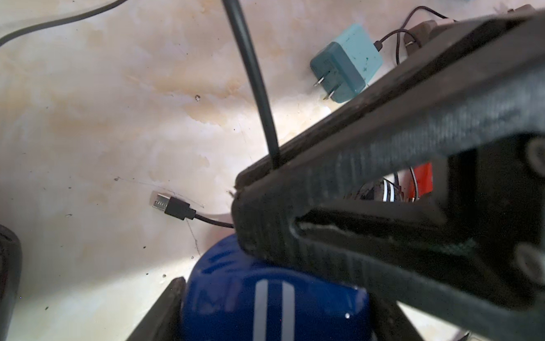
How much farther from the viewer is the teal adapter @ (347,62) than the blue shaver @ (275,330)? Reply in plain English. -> 0.129 metres more distance.
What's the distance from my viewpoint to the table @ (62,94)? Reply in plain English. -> I'd estimate 0.146 metres.
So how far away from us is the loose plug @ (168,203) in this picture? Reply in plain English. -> 0.164 metres or so.
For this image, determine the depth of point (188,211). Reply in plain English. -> Roughly 0.168 metres from the viewpoint.
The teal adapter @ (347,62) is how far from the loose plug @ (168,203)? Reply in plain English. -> Just about 0.153 metres.
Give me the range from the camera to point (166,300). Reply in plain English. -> Around 0.077 metres.
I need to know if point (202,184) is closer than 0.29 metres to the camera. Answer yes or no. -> Yes.
